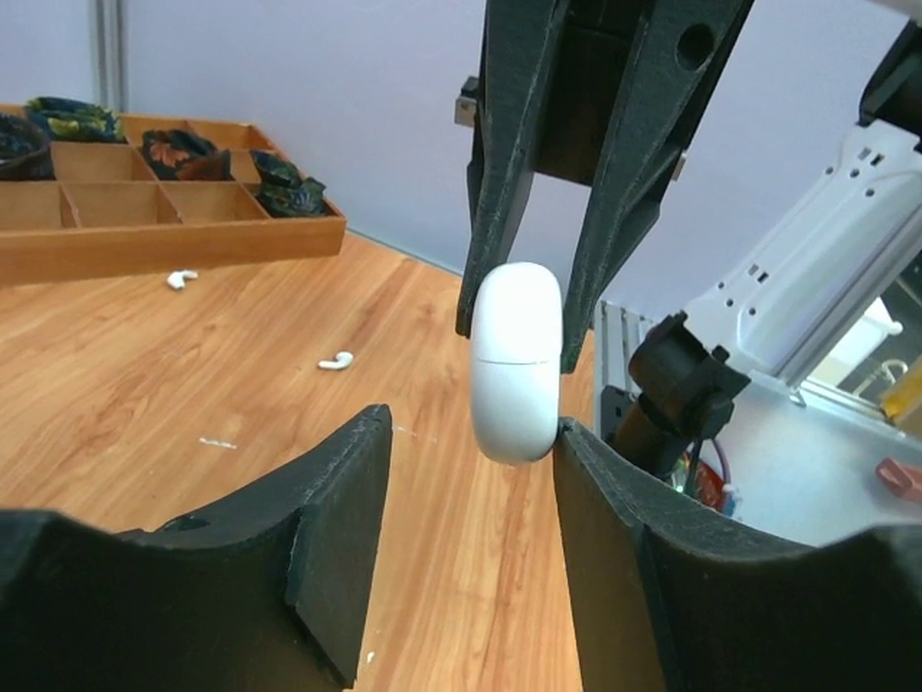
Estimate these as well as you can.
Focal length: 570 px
Would a 4cm gap between the fingers be wide enough for the white charging case at (516, 327)?
Yes

Keeping the white charging case at (516, 327) where it is, which way must the stray earbud at (343, 359) be moved to reach it, right or left?
right

which direction in depth does the stray earbud at (343, 359) travel to get to the white charging case at (516, 327): farther from the camera or closer to it?
closer

